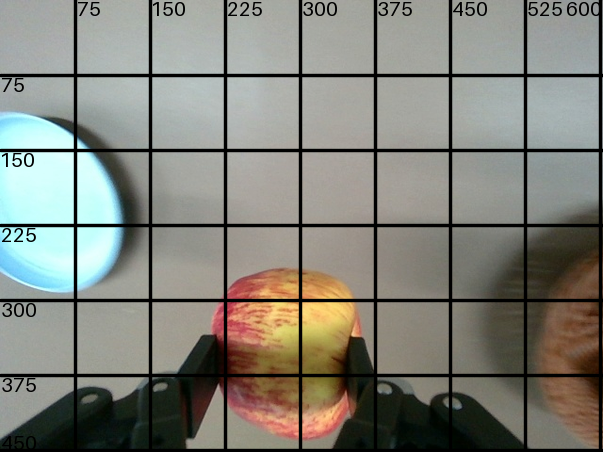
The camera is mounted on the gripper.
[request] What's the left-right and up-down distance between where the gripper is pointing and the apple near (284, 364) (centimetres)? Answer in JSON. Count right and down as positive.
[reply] {"right_cm": 0.3, "down_cm": -1.7}
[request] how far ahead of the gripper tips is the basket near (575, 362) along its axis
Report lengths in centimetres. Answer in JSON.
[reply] {"value_cm": 18.0}
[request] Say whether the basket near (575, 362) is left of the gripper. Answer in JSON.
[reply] {"value": false}
